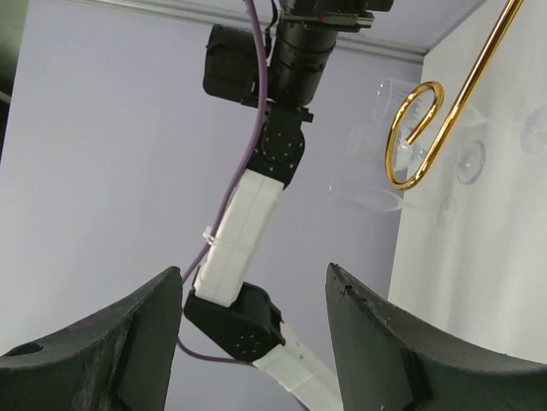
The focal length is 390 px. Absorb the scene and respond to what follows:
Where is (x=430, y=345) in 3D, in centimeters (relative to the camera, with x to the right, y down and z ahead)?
(3.1, 2.8, 7.6)

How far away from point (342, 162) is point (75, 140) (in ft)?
2.054

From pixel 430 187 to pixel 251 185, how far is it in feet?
1.538

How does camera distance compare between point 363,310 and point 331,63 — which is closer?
point 363,310

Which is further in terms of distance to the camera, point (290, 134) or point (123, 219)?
point (123, 219)

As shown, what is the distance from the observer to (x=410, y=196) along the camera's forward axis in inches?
33.31

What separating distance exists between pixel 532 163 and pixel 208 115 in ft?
2.151

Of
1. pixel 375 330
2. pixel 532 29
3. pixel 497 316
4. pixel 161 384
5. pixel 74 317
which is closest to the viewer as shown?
pixel 375 330

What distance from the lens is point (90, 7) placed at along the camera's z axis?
907 millimetres

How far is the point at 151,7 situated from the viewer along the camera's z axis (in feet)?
2.961

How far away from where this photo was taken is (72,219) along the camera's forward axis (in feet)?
2.897

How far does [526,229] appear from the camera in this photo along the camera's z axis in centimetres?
48.4

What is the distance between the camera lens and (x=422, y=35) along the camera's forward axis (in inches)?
34.45

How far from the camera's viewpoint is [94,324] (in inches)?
3.40

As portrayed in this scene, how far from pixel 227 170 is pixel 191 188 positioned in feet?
0.305

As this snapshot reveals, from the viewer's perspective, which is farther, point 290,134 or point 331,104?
point 331,104

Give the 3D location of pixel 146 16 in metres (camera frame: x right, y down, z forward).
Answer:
(-0.297, -0.442, 0.916)

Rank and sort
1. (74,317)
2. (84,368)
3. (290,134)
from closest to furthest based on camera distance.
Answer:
(84,368), (290,134), (74,317)

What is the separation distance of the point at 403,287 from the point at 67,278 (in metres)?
0.747

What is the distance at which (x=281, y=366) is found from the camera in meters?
0.512

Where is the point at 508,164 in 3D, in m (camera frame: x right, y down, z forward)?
(0.323, -0.056, 0.542)

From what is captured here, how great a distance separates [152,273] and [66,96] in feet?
1.498

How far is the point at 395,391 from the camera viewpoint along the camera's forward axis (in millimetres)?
75
